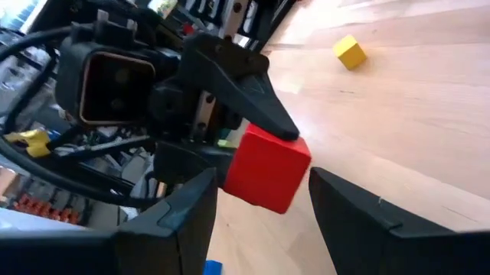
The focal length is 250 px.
If a detector's box for the yellow block @ (x=349, y=53) landed squarely on the red block @ (x=271, y=161), is the box displaced to the right or left of where it belongs?
Answer:
Left.
Measuring each object's horizontal distance from the right edge of the image, which is farther, the yellow block @ (x=349, y=53) or the red block @ (x=271, y=161)?
Answer:
The red block.
Does `assert z(the red block @ (x=271, y=161)) <= z(the yellow block @ (x=349, y=53))` pass, with z the distance along the camera's optical axis?
Answer:
Yes.
